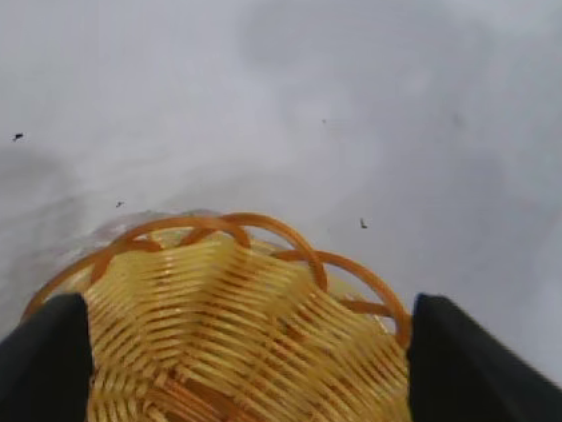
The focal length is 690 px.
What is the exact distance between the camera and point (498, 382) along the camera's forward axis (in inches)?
3.65

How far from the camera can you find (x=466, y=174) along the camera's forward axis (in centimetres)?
24.5

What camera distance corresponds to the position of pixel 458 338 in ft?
0.342

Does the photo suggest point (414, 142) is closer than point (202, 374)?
No

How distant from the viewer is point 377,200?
0.235m

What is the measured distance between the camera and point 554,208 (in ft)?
0.837

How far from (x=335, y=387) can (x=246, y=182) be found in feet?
0.238

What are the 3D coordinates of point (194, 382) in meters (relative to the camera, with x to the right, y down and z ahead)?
(-0.026, 0.051, 0.206)

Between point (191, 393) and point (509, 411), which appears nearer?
point (509, 411)

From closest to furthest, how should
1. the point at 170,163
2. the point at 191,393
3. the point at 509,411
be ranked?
the point at 509,411 < the point at 191,393 < the point at 170,163

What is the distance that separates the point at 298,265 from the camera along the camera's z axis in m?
0.199

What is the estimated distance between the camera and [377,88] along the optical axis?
0.795 ft

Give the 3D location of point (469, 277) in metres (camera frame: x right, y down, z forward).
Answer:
(0.064, 0.023, 0.241)

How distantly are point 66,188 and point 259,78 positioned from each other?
7.6 centimetres

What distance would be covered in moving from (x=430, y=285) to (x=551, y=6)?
118mm

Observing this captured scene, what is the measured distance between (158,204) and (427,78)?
4.14 inches

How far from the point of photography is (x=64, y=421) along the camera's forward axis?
4.22 inches

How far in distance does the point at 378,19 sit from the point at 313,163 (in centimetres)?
6.1

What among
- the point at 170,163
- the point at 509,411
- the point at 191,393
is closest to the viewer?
the point at 509,411

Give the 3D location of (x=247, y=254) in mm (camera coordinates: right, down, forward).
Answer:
(-9, 12, 194)

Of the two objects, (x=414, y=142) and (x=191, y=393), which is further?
(x=414, y=142)

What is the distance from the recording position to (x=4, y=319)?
0.216m

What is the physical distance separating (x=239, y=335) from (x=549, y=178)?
0.129 metres
